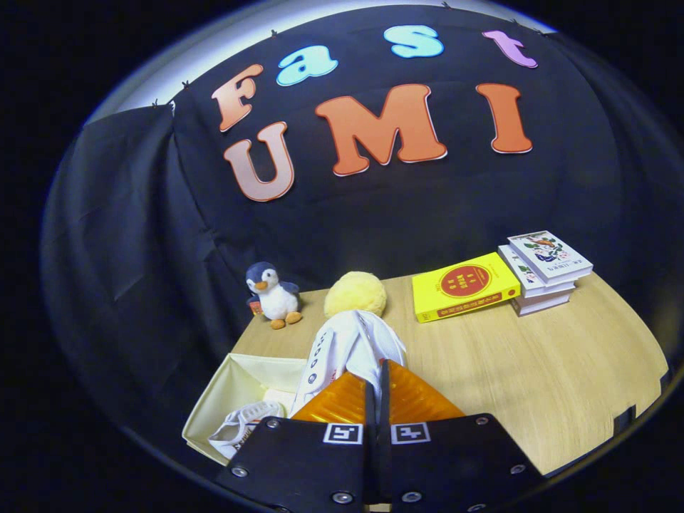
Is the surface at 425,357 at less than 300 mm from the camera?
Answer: nope
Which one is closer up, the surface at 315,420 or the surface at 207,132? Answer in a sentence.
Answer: The surface at 315,420 is closest.
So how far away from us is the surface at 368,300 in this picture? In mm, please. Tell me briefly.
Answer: 532 mm.
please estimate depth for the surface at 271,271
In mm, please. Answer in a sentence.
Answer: The surface at 271,271 sits about 655 mm away.
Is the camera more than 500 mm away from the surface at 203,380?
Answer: yep
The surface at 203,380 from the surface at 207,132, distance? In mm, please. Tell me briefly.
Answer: ~1264 mm
